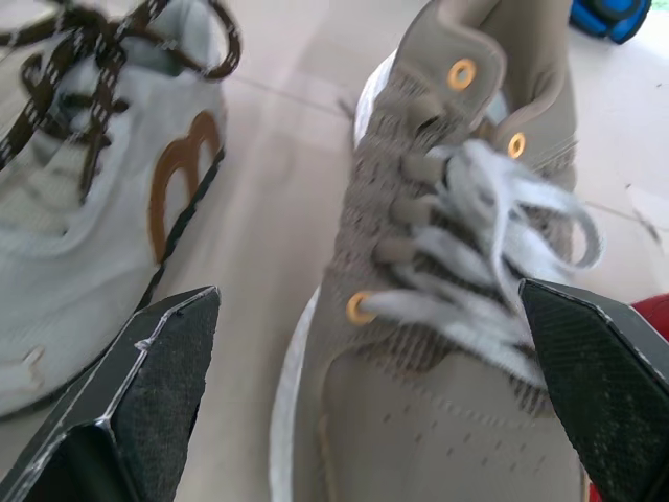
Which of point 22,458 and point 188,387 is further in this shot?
point 188,387

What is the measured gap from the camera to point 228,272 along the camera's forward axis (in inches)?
6.54

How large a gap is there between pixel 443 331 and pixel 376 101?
82mm

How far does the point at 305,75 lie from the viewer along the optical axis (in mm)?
233

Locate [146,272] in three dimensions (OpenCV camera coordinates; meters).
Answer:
(-0.066, 0.007, 0.142)

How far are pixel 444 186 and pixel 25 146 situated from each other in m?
0.118

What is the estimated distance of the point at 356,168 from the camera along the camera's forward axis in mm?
137

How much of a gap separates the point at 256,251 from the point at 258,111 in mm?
82

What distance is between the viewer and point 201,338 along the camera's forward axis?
9.0cm

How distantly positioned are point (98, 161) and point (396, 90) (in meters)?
0.097

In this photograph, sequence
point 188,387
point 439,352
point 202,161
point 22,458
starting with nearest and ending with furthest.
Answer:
point 22,458
point 188,387
point 439,352
point 202,161

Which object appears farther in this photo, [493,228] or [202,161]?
[202,161]

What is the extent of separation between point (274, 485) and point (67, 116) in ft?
0.416

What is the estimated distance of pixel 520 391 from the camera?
0.372 ft

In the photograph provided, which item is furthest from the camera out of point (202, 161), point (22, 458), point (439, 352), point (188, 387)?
point (202, 161)

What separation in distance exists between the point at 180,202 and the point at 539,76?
0.478 feet

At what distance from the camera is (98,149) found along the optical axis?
11.2 cm

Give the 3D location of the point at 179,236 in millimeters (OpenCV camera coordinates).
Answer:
(-64, -7, 167)

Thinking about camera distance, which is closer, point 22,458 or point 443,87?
point 22,458

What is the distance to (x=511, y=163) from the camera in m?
0.130

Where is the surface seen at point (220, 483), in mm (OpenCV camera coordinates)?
(-37, 73, 129)

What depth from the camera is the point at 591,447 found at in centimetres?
7.4

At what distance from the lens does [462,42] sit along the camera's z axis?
13.7cm
